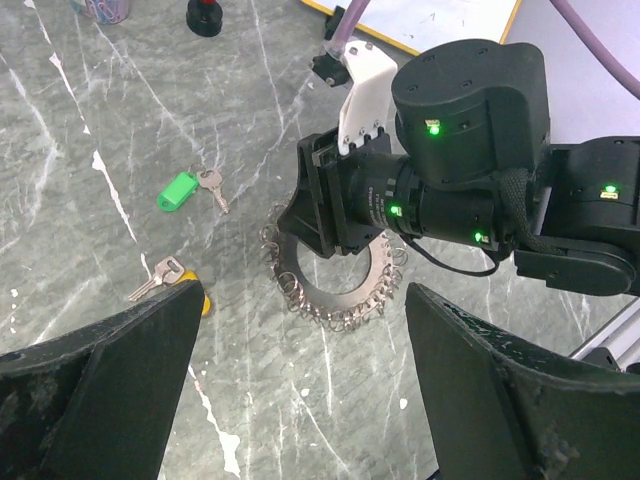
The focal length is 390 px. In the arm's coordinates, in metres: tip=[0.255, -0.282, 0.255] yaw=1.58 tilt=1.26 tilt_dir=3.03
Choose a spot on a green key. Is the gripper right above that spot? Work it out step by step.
Green key: pixel (178, 190)
Spot straight below the gripper: (232, 352)
Gap right in the picture ≈ -0.067 m
Gap up in the picture ≈ 0.152 m
Picture right, in the arm's axes = (cos(yaw), sin(yaw)) = (cos(1.58), sin(1.58)) = (-0.009, 1.000)
Picture up, in the arm's axes = (-sin(yaw), cos(yaw)) = (-1.000, -0.009)
Move = gap right × picture right + gap up × picture up = -0.067 × (-0.009, 1.000) + 0.152 × (-1.000, -0.009) = (-0.151, -0.068) m
New position = tip + move = (0.255, -0.282) + (-0.151, -0.068) = (0.104, -0.350) m
Distance to move = √((-0.151)² + (-0.068)²) = 0.166 m
Lined up (within 0.02 m)? 0.166 ≥ 0.02, so no
